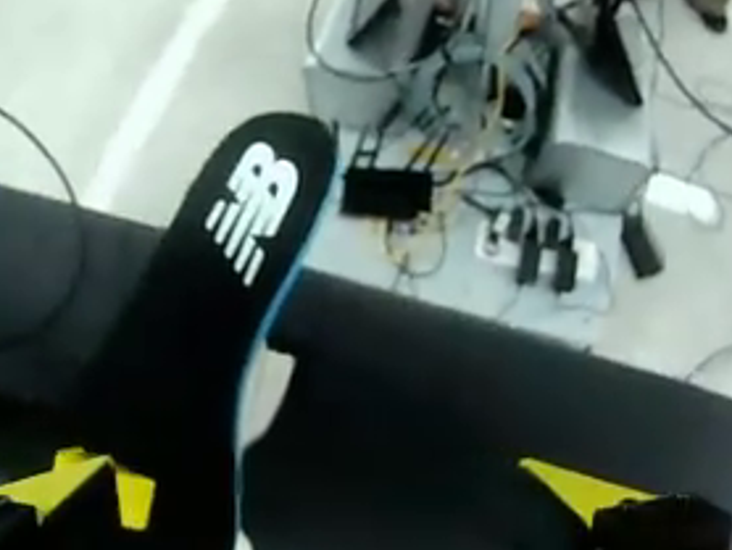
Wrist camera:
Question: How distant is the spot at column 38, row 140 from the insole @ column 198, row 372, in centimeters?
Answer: 166.5 centimeters

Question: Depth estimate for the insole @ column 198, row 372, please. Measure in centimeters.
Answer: 20.1 centimeters

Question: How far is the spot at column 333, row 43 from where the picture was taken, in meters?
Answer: 1.100 meters

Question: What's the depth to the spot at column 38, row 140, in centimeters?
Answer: 148.5 centimeters

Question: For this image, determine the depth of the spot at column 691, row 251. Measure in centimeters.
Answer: 128.1 centimeters

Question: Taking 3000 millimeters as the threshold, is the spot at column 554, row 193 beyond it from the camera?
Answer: no

